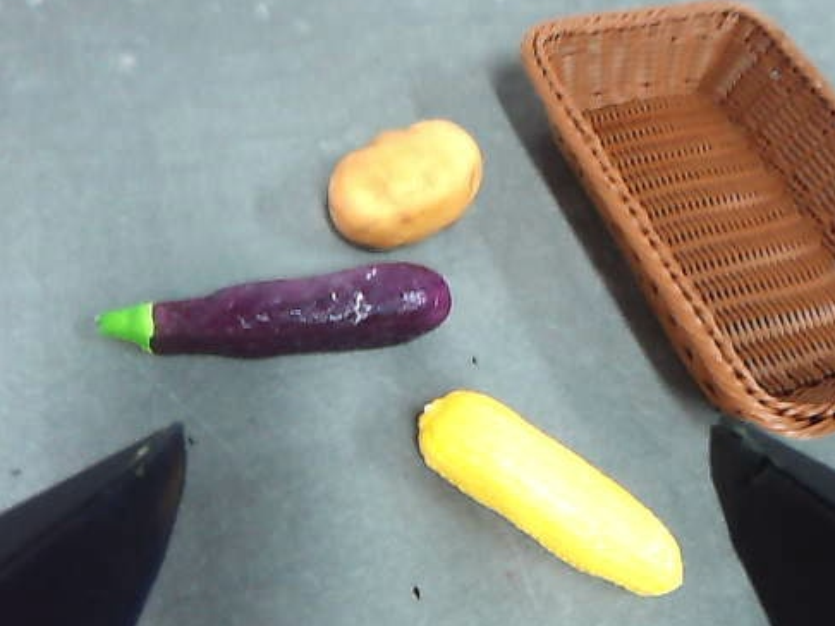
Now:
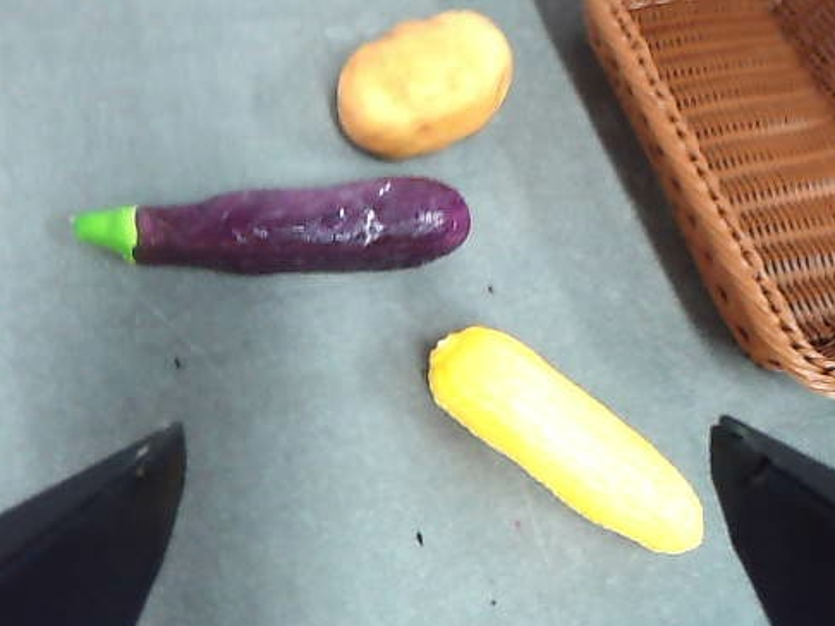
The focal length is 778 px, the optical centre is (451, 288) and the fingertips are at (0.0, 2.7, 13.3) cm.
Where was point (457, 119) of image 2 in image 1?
[435, 211]
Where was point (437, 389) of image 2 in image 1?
[426, 450]
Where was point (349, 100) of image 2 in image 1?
[338, 200]
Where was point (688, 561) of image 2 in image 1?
[673, 604]
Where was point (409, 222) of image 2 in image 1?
[394, 302]
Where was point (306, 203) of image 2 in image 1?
[302, 290]
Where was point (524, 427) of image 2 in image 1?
[507, 479]
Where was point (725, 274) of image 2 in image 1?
[685, 333]
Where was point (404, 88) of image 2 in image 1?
[386, 186]
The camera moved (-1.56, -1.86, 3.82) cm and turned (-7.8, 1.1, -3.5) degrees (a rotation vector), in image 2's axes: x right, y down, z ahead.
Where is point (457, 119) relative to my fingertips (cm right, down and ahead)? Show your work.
Same point in image 1: (435, 211)
Lens distortion: small
With the camera's turn undone = (435, 211) rotated by (7.8, -1.1, 3.5) degrees = (428, 101)
Parallax in x = 428 - 457 = -29 px
Pixels from centre = 428 - 451 = -23 px
Depth = (focal length × move right - pixels from centre × move ahead) / parallax = (778 × (-1.56) - (-23) × 3.82) / (-29) = (-1213.68 - (-87.86)) / (-29) = -1125.82 / (-29) = 38.8 cm
Right of the camera = (x - centre x) × depth / focal length = (457 - 451) × 38.8 / 778 = 0.3 cm
Down from the camera = (y - centre y) × depth / focal length = (119 - 288) × 38.8 / 778 = -8.4 cm
From the fingertips = (right, down, depth) - fingertips = (0.3, -8.4, 38.8) - (0.0, 2.7, 13.3) = (0.3, -11.1, 25.5) cm
Between the fingers? no
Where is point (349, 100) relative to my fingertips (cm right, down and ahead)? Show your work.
Same point in image 1: (338, 200)
Lens distortion: small
With the camera's turn undone = (338, 200) rotated by (7.8, -1.1, 3.5) degrees = (329, 83)
Parallax in x = 329 - 349 = -20 px
Pixels from centre = 329 - 451 = -122 px
Depth = (focal length × move right - pixels from centre × move ahead) / parallax = (778 × (-1.56) - (-122) × 3.82) / (-20) = (-1213.68 - (-466.04)) / (-20) = -747.64 / (-20) = 37.4 cm
Right of the camera = (x - centre x) × depth / focal length = (349 - 451) × 37.4 / 778 = -4.9 cm
Down from the camera = (y - centre y) × depth / focal length = (100 - 288) × 37.4 / 778 = -9.0 cm
From the fingertips = (right, down, depth) - fingertips = (-4.9, -9.0, 37.4) - (0.0, 2.7, 13.3) = (-4.9, -11.7, 24.1) cm
Between the fingers? no
